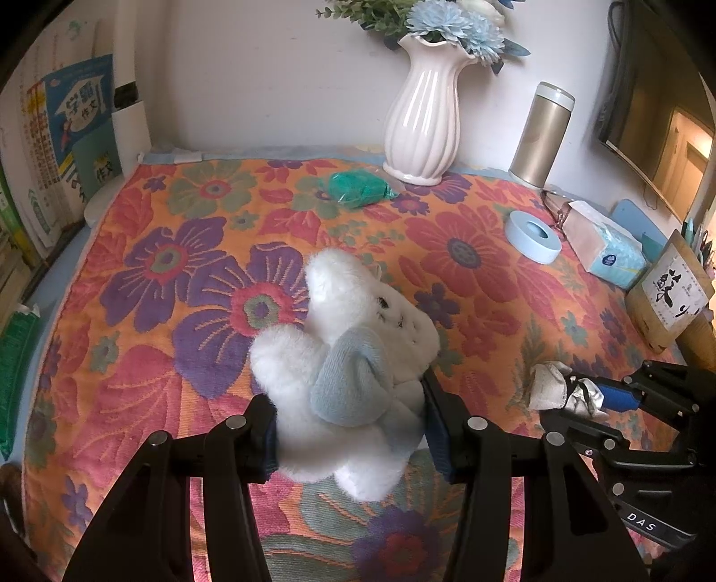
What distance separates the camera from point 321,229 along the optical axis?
0.209 meters

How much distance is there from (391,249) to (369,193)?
0.185ft

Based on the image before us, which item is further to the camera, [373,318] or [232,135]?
[232,135]

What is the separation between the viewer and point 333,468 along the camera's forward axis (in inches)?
2.96

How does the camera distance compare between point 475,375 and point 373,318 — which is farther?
point 475,375

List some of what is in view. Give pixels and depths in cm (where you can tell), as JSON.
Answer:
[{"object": "blue tape roll", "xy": [532, 234], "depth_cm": 22.4}, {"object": "white plush toy", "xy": [354, 358], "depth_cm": 8.3}, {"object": "green soft packet", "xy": [358, 189], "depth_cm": 21.5}, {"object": "paper box", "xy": [666, 294]}, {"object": "white vase", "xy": [425, 120], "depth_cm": 22.7}, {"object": "tissue pack", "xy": [604, 241]}]

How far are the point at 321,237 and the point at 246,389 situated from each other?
0.124 m

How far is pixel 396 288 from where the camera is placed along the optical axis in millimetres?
179

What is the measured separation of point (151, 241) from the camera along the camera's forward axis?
18.1 cm

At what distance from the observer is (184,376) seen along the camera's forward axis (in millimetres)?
119

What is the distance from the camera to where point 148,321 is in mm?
135

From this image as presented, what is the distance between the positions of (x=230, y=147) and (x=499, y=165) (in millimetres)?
449

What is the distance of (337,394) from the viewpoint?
0.253ft

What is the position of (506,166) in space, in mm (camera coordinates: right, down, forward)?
(279, -243, 408)

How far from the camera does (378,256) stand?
0.197m

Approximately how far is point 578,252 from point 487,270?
0.172 meters

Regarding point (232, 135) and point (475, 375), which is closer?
point (475, 375)

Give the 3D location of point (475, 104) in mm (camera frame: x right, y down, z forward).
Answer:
(187, -301, 317)
